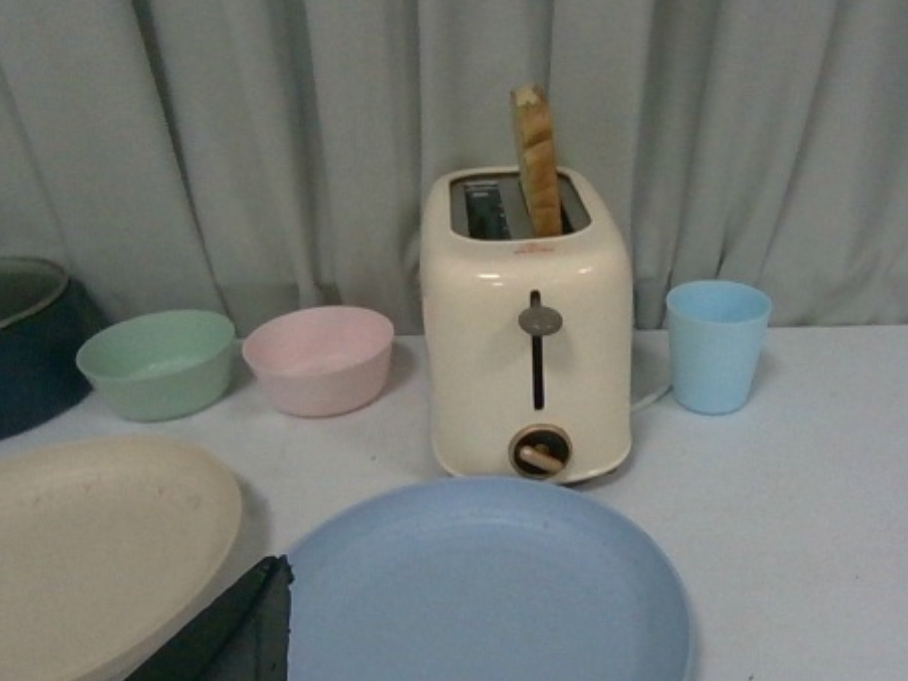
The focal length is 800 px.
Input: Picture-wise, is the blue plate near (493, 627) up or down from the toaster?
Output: Down
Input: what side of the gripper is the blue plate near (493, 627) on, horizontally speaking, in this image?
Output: Left
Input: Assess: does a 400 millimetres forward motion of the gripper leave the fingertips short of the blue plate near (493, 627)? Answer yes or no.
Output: No
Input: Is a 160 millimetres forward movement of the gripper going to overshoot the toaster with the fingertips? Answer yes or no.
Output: No
